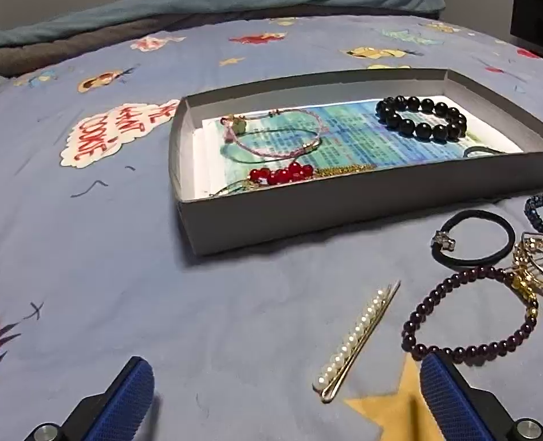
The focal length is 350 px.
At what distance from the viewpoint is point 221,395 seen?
0.399 ft

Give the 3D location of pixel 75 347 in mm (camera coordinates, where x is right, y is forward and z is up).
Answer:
(-95, 143, -58)

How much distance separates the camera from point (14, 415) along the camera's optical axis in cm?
10.6

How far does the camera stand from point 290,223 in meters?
0.186

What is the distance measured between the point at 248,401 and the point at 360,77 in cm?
32.2

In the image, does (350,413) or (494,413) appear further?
(350,413)

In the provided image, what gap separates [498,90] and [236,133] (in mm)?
370

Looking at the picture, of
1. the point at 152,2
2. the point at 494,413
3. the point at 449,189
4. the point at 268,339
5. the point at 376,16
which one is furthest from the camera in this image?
the point at 376,16

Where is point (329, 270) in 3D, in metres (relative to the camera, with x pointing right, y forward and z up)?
(0.028, 0.171, -0.024)

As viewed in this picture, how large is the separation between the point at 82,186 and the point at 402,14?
123.8 cm

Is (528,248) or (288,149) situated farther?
(288,149)

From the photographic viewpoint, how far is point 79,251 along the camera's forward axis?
201 mm

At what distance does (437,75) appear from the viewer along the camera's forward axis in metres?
0.345

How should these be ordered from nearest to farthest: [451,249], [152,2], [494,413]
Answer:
1. [494,413]
2. [451,249]
3. [152,2]

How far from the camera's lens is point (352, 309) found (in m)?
0.149

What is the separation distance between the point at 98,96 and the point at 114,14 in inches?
26.31

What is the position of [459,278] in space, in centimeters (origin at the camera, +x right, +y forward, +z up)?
(9.1, 15.3, -2.6)

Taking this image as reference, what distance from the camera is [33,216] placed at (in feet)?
0.780

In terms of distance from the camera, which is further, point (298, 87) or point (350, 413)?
point (298, 87)

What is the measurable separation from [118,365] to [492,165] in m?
0.234

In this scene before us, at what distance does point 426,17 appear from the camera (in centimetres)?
108.2

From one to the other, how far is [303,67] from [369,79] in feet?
0.530

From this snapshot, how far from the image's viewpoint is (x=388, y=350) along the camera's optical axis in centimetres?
13.1
